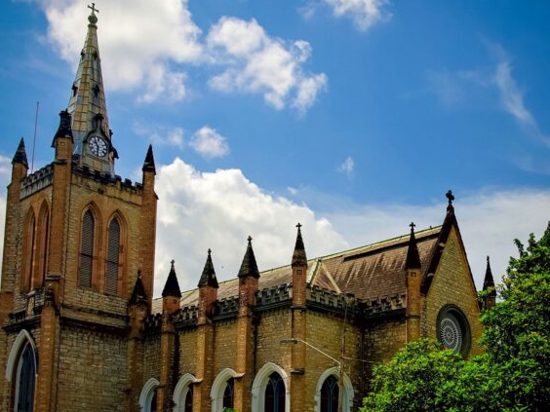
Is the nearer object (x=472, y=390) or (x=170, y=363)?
(x=472, y=390)

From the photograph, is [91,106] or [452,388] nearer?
[452,388]

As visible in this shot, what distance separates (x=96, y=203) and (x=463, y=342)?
2162 cm

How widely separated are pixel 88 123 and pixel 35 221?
666 cm

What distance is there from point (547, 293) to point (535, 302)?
584 mm

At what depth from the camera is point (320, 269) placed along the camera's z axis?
145ft

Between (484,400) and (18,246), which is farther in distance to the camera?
(18,246)

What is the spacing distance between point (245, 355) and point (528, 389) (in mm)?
13911

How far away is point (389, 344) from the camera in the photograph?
38.5m

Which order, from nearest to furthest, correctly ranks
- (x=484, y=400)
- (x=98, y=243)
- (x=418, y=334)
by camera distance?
1. (x=484, y=400)
2. (x=418, y=334)
3. (x=98, y=243)

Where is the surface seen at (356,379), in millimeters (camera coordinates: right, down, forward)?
(3851, 8212, 38743)

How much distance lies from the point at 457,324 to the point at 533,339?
11936 mm

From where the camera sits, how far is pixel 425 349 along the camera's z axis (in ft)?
112

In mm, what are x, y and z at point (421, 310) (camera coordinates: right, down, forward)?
(6846, 4869, 38128)

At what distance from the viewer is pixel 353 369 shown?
1531 inches

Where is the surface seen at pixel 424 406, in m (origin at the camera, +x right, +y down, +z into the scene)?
(5.79, 7.78, 31.60)

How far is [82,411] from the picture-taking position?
42.5 m

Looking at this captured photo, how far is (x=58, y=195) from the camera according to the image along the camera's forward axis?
45.0 metres

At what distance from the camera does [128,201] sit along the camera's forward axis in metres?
48.6

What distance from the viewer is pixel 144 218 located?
161 feet

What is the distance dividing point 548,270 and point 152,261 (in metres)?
23.5

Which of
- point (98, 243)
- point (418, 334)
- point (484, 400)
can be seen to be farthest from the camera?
point (98, 243)

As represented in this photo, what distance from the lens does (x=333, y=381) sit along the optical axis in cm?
3810
